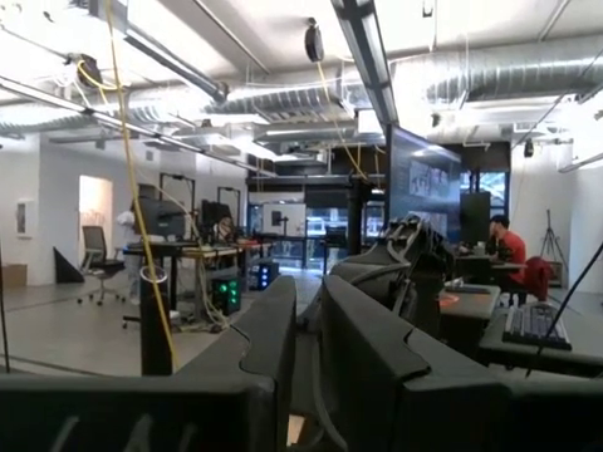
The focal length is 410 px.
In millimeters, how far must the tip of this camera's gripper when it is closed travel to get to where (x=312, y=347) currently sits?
201

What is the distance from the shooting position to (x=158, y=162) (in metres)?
5.80

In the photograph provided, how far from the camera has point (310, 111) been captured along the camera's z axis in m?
4.59

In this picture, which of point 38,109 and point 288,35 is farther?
point 38,109

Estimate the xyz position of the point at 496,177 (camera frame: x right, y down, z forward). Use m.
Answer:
(2.527, -0.627, 5.465)

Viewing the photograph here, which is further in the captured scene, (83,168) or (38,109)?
(83,168)

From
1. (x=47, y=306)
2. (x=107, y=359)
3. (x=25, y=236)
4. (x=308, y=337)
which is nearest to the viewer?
(x=308, y=337)

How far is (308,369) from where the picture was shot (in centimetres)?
29.2

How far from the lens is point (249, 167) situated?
5679 millimetres

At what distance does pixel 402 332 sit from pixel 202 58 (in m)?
4.55

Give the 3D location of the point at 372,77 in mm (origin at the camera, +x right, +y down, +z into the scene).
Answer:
(525, -1113, 3092)

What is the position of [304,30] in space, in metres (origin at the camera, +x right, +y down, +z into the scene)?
(0.022, -1.758, 3.677)

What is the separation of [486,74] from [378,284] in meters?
3.92

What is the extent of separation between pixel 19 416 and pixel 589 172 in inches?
255.40

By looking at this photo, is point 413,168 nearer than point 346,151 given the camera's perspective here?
Yes

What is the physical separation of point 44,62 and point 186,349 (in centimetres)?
338.3

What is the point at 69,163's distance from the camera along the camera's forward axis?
606.3cm

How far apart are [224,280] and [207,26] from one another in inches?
119.95

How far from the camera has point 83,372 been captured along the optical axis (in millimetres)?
3193

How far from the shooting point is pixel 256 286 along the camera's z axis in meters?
5.87

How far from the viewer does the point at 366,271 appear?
36.1cm

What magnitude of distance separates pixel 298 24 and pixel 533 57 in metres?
2.02

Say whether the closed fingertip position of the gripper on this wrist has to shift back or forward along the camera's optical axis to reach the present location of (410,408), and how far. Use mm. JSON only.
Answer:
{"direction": "back", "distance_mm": 55}

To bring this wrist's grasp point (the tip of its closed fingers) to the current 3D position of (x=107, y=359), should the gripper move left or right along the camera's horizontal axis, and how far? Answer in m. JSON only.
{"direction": "left", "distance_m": 1.720}

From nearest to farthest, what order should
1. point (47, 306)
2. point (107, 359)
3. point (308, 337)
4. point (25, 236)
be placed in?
point (308, 337), point (107, 359), point (47, 306), point (25, 236)

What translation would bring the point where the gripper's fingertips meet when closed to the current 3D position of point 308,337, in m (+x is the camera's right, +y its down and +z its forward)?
(0.003, 0.064, 0.197)

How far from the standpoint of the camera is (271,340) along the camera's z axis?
0.07 meters
